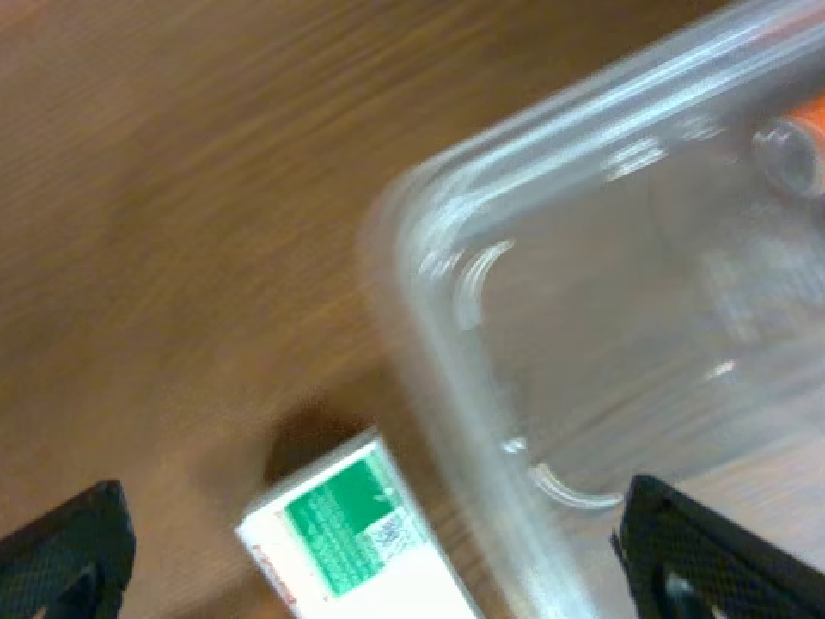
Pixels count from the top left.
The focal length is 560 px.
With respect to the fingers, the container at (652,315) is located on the right.
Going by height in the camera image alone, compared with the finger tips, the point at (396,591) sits lower.
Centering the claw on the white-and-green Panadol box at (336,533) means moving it 1.4 cm to the left and 7.1 cm down.
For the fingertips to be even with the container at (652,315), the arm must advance 10.6 cm.
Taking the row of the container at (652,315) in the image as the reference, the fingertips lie below it.
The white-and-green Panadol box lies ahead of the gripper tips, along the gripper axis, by 5.8 cm.
